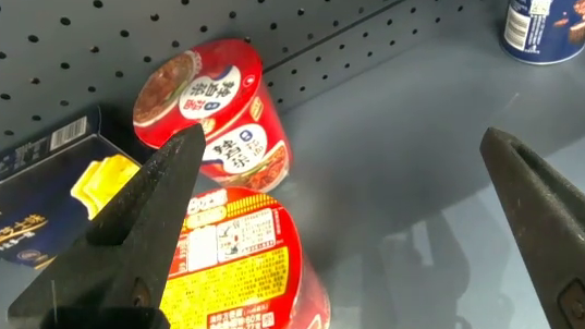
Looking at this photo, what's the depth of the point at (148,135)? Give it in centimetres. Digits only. 23.8
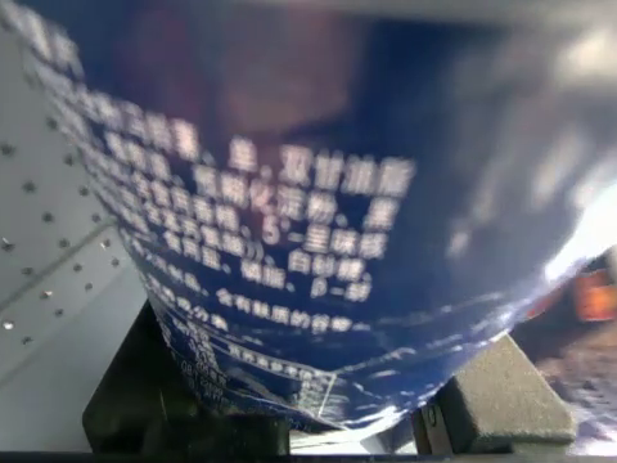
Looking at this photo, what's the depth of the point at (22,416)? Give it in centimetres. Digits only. 23.1
